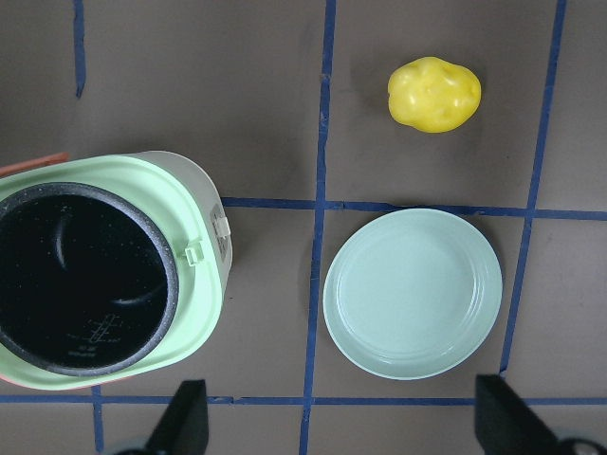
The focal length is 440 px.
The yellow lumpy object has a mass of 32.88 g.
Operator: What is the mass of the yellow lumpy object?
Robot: The yellow lumpy object has a mass of 32.88 g.
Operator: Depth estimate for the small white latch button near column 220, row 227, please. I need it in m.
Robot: ~0.366 m
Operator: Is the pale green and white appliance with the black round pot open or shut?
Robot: Open
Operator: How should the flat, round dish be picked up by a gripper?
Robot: Gently pinch its rim
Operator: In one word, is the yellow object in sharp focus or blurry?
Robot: Sharp
